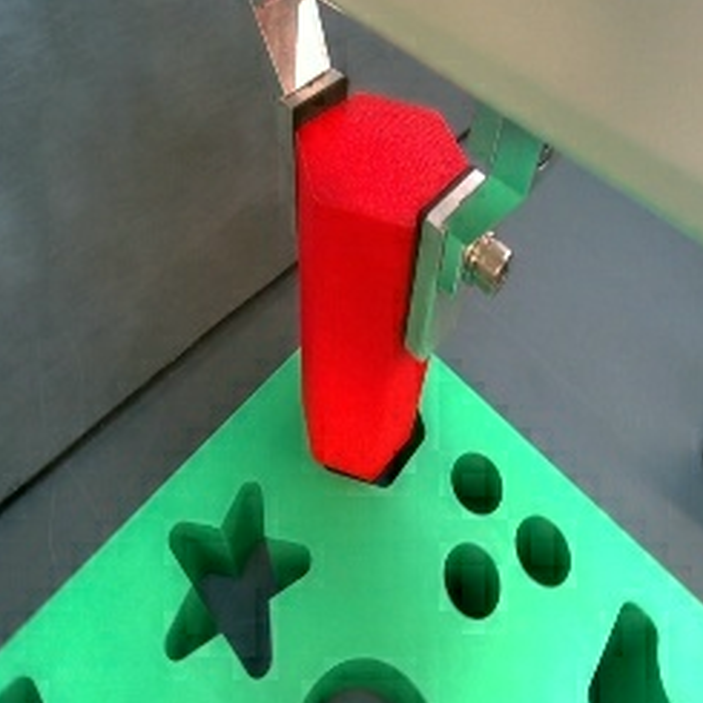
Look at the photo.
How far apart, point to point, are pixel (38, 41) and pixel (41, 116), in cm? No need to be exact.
3
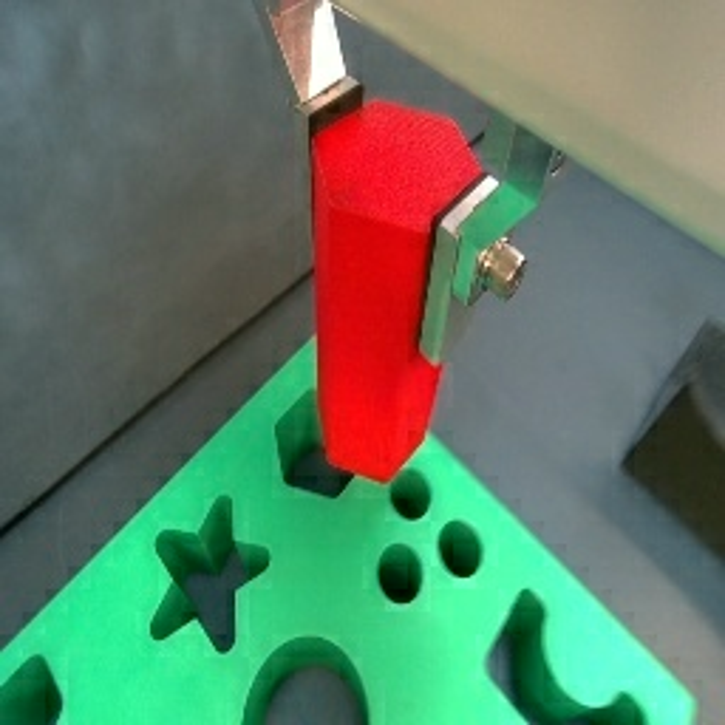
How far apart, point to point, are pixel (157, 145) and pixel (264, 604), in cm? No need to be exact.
23
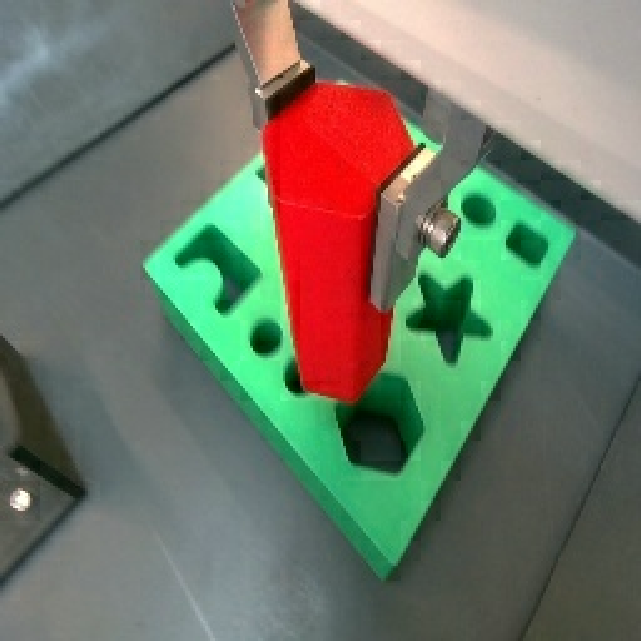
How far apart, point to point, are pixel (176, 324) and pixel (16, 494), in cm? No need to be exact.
13
